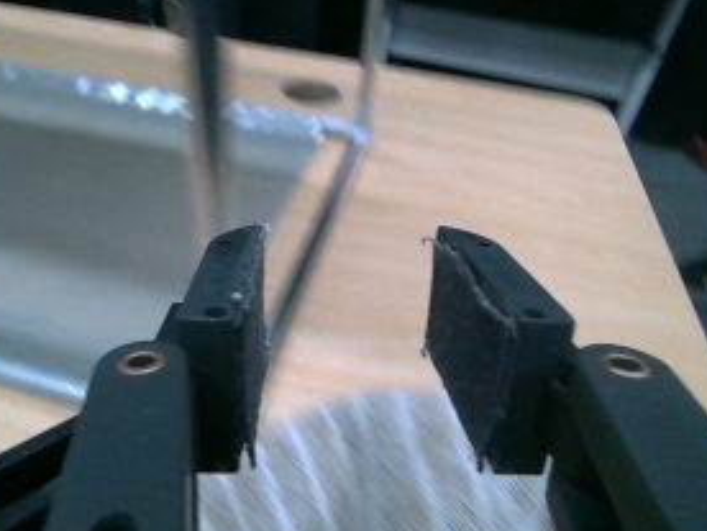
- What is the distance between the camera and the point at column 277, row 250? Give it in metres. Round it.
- 0.29 metres
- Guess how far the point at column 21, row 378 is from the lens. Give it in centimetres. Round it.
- 21 centimetres
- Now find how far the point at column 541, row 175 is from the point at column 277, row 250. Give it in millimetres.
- 204 millimetres
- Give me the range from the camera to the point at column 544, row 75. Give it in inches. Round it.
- 65 inches
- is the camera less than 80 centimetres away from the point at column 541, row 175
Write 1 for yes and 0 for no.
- 1
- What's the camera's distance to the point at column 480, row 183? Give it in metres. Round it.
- 0.38 metres
